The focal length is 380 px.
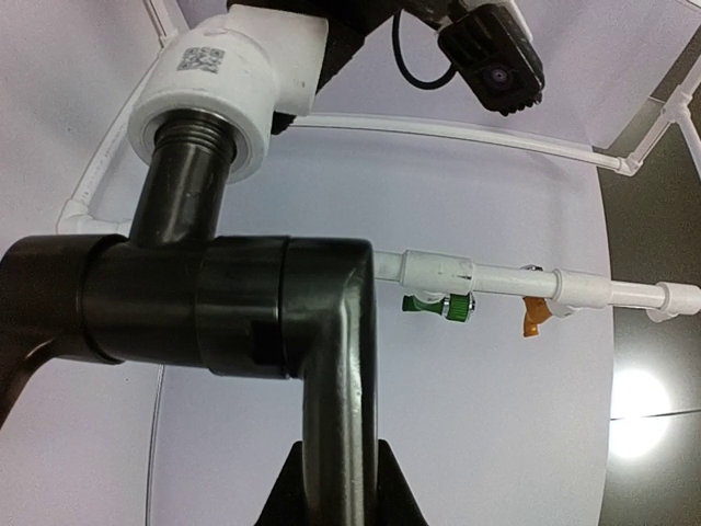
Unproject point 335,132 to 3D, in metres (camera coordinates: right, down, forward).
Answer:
(-0.016, -0.303, 0.835)

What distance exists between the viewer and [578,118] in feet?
2.355

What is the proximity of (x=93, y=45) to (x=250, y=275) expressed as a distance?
52.5 cm

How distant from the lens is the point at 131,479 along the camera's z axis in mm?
526

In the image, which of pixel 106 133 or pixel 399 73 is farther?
pixel 399 73

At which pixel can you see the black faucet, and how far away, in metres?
(219, 301), 0.060 metres

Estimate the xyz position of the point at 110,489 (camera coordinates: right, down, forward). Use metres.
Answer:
(-0.380, 0.368, 0.459)

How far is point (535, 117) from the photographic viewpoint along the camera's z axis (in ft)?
2.481

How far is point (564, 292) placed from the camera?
0.997ft

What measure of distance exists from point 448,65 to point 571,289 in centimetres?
56.3

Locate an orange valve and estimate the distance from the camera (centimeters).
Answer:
[533,316], 40.6 centimeters

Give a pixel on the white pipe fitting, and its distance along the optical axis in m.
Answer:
(214,93), 0.075 m

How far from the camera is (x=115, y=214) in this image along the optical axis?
49.0cm

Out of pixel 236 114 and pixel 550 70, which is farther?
pixel 550 70

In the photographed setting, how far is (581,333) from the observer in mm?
661

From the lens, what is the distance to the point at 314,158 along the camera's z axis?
2.671 feet

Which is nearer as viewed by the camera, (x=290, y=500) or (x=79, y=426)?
(x=290, y=500)

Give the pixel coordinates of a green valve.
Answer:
(438,305)

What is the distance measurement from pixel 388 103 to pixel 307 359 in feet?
2.822

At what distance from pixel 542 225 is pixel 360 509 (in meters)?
0.817

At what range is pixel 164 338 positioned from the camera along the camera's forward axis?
0.062 metres
